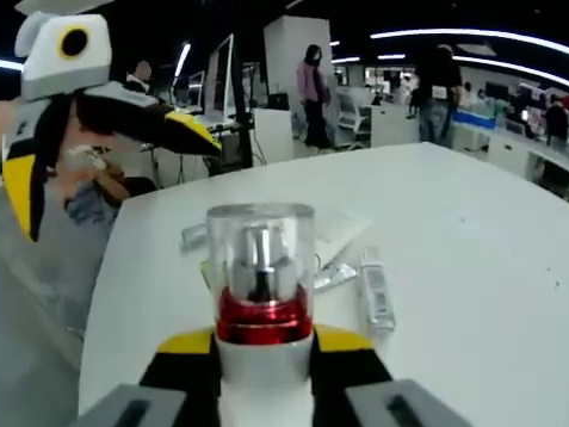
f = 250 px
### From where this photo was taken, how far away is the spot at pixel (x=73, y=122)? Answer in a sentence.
Along the camera's viewing axis, the spot at pixel (x=73, y=122) is 13.9cm out.

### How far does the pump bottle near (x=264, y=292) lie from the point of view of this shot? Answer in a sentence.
The pump bottle near (x=264, y=292) appears at a camera distance of 8.4cm.

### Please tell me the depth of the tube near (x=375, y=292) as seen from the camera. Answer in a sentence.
The distance from the camera to the tube near (x=375, y=292) comes out to 22.0cm.

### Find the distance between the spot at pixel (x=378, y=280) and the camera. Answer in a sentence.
The image puts the spot at pixel (x=378, y=280) at a depth of 23.3cm.

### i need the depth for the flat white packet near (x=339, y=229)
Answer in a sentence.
The camera depth at the flat white packet near (x=339, y=229) is 37.3cm.

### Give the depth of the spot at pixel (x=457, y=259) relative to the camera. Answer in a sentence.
In camera coordinates, the spot at pixel (x=457, y=259) has a depth of 28.6cm.

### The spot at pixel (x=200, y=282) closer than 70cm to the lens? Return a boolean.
true

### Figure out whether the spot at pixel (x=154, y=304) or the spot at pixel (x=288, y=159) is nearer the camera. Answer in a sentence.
Of the spot at pixel (x=154, y=304) and the spot at pixel (x=288, y=159), the one nearer the lens is the spot at pixel (x=154, y=304).

